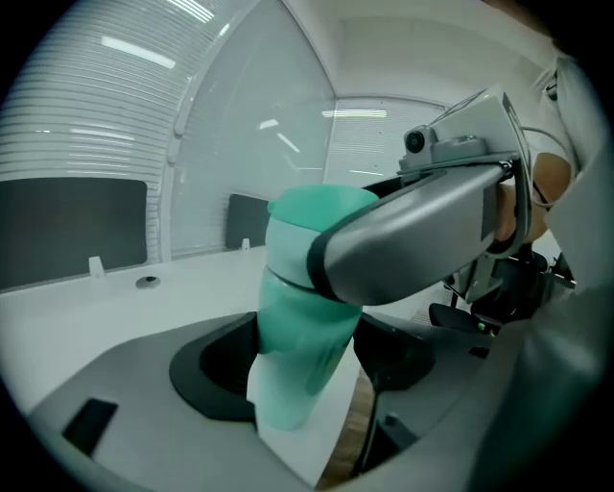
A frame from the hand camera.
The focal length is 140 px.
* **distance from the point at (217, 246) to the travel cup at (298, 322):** 0.647 m
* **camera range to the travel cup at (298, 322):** 0.060 m
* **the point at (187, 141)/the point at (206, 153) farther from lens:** the point at (206, 153)
